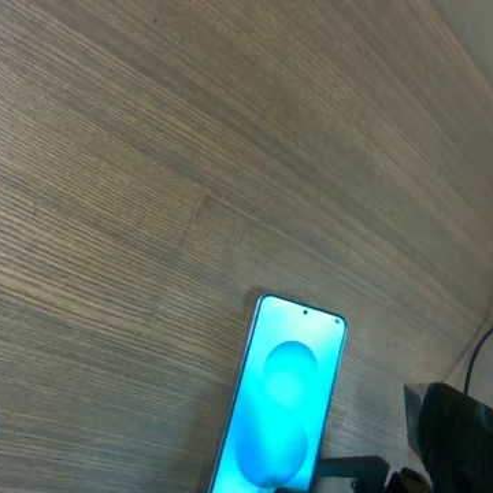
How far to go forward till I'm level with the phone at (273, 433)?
5.4 in.
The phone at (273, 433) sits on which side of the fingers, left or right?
Right.
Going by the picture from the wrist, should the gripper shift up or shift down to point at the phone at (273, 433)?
Down.
